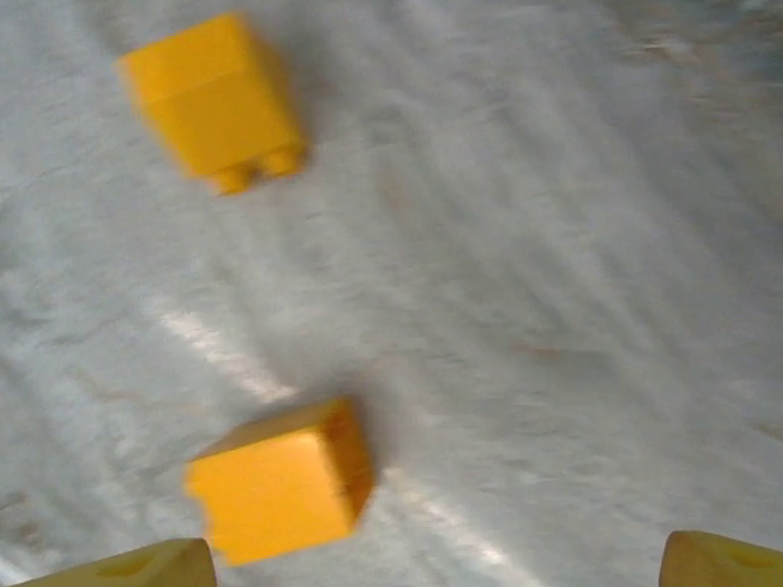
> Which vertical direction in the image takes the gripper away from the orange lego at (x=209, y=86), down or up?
down
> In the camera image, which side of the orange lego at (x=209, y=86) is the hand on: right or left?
right
